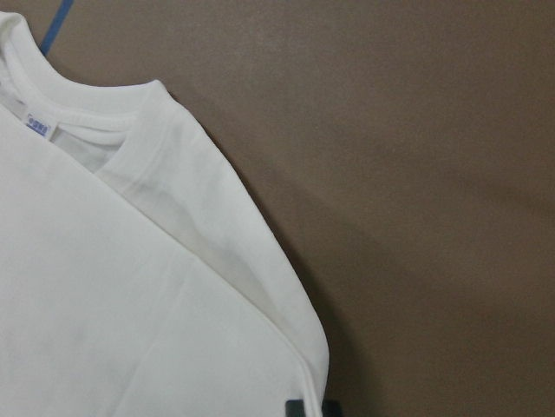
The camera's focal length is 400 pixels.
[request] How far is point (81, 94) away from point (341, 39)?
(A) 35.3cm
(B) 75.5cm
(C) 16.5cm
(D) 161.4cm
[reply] C
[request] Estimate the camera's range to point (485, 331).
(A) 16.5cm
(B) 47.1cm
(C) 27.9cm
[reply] A
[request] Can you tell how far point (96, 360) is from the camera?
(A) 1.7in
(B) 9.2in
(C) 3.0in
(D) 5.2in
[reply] B
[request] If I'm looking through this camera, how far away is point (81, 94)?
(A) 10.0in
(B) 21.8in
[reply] A
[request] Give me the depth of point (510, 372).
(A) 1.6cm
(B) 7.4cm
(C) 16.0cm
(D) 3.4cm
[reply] C
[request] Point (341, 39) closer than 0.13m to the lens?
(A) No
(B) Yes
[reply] A
